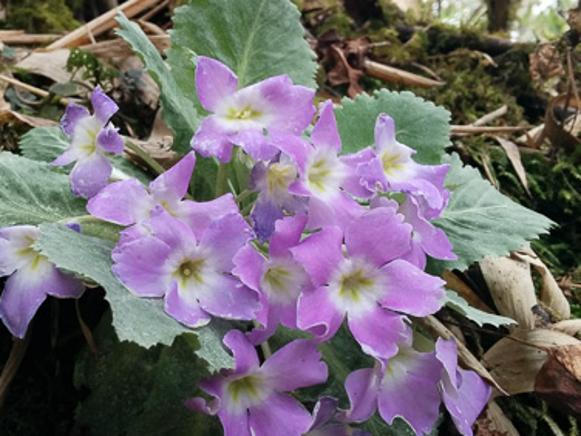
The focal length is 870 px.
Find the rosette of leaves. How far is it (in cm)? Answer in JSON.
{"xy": [161, 345], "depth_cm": 21.6}
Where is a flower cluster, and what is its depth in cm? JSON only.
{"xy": [275, 275], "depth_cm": 18.5}
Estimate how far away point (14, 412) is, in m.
0.227
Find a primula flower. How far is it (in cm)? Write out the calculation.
Pixel: (365, 282)
Edges: (323, 229), (405, 333)
Size in pixels = sqrt((405 - 323)**2 + (333 - 229)**2) = 132 px
Actual size ~ 2.7 cm
Distance from the camera = focal length * actual size / size in pixels = 870 * 2.7 / 132 = 17.8 cm
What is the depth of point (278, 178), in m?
0.192
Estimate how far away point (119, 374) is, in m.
0.213
